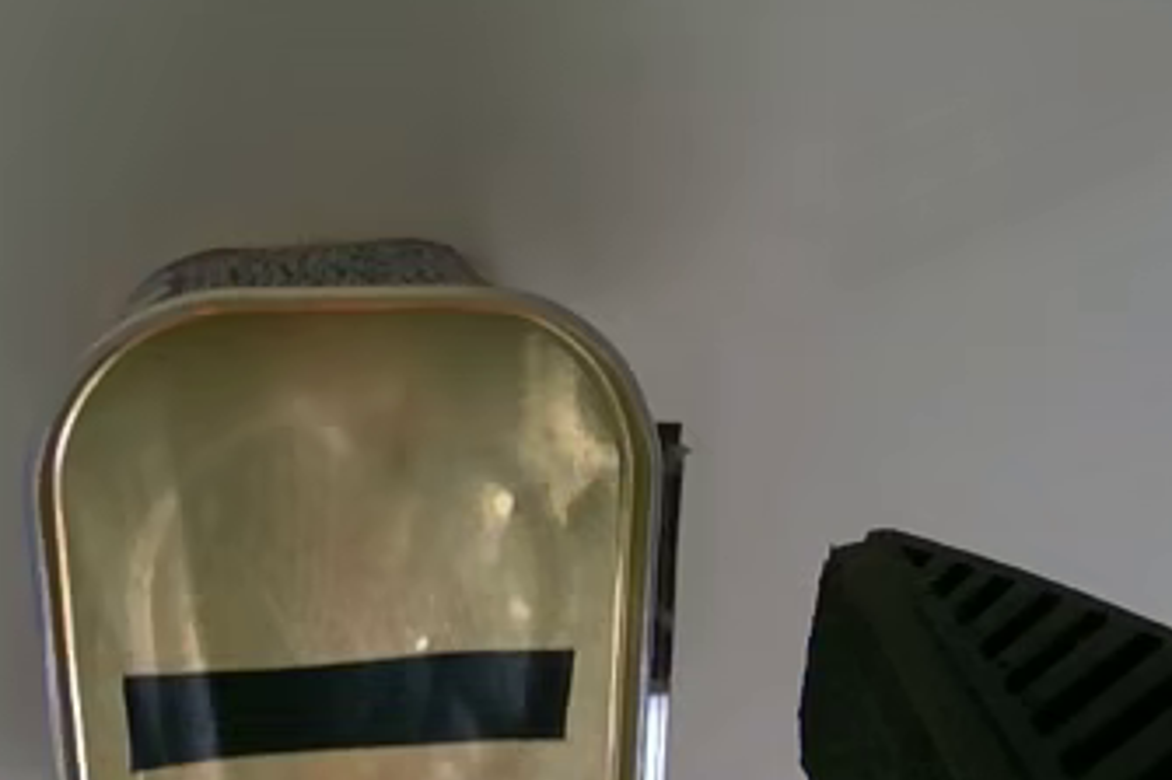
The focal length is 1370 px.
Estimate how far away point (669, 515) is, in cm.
17.8
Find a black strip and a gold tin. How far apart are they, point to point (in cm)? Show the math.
Black strip: pixel (432, 694), depth ≈ 12.3 cm
Gold tin: pixel (348, 515), depth ≈ 11.7 cm
Offset across the image ≈ 1.8 cm
Depth offset = 12.3 - 11.7 = 0.6 cm
Total distance = √(offset across the image² + depth offset²) = √(1.8² + 0.6²) = 1.9 cm
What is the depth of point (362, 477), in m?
0.117
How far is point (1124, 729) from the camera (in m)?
0.089
